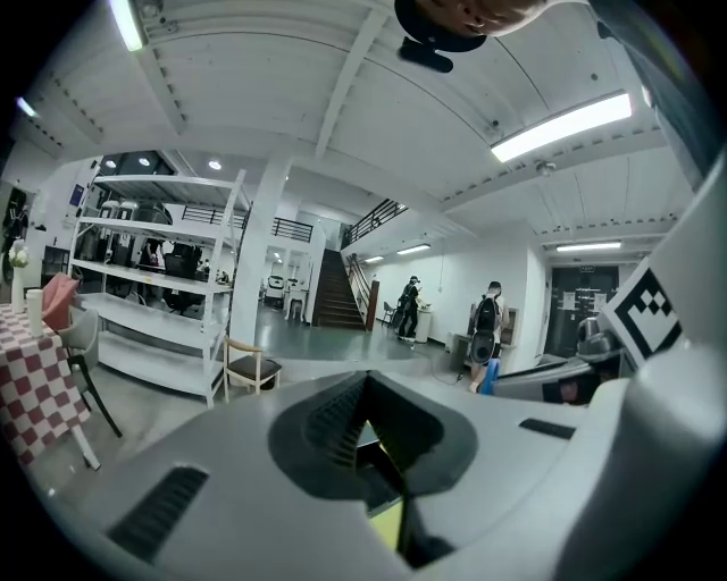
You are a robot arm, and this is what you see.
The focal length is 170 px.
(1) Range to the spot at pixel (x=465, y=263)?
Solution: 3.19 m
(2) Range to the spot at pixel (x=294, y=146)?
Solution: 1.54 m
(3) Range to the spot at pixel (x=283, y=245)?
Solution: 5.79 m
(4) Range to the spot at pixel (x=425, y=362)?
Solution: 2.52 m
(5) Range to the spot at pixel (x=402, y=270)?
Solution: 4.94 m
(6) Range to the spot at pixel (x=404, y=264)?
Solution: 4.88 m
